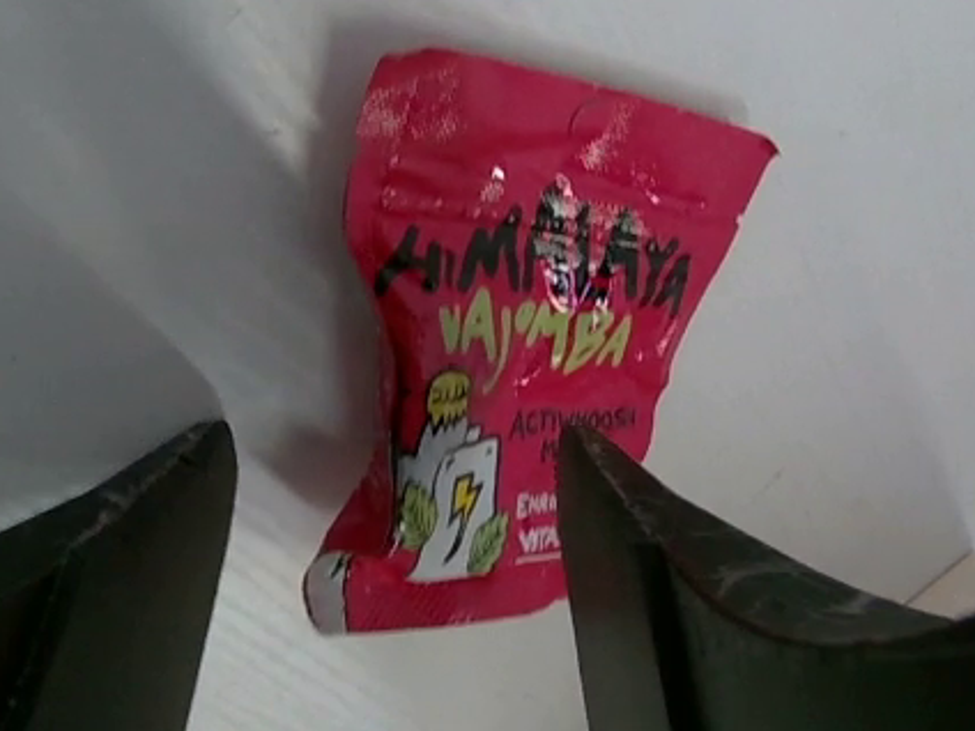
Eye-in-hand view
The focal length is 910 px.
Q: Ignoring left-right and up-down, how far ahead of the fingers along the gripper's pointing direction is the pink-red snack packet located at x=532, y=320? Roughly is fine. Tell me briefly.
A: 22 mm.
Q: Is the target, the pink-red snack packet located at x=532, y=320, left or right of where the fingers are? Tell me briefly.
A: Easy: right.
